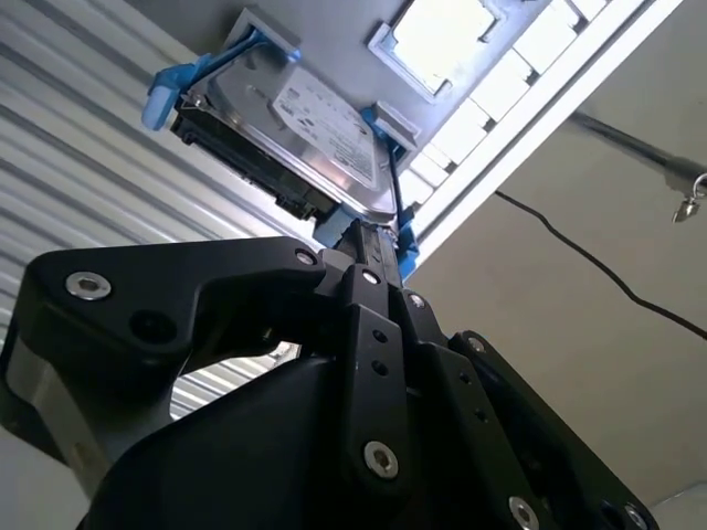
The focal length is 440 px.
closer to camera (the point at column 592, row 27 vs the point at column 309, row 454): the point at column 309, row 454
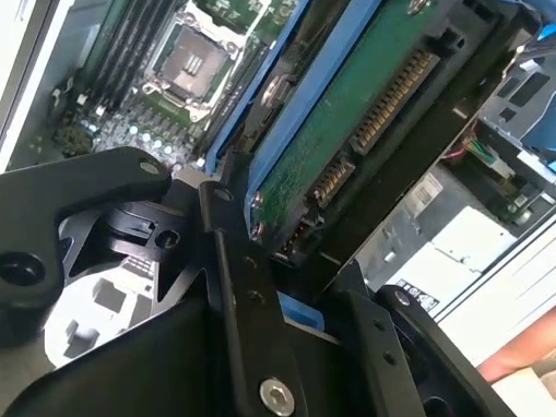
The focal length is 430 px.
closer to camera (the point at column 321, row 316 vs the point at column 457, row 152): the point at column 321, row 316
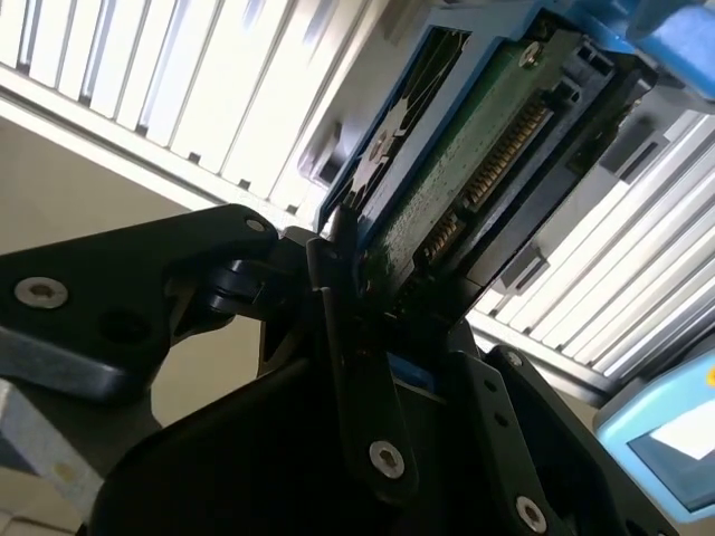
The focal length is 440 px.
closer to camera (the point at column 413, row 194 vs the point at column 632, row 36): the point at column 632, row 36
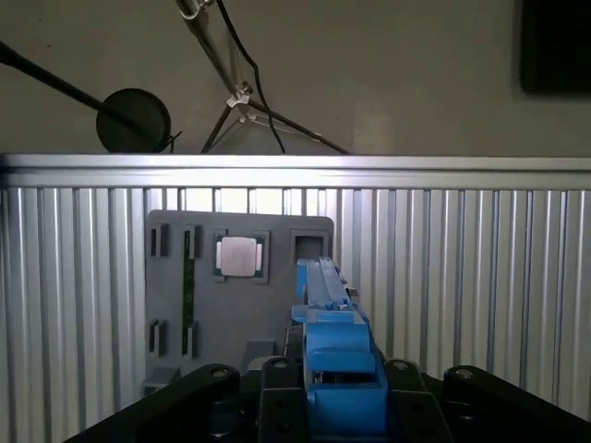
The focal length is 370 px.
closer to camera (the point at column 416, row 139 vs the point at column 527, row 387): the point at column 527, row 387
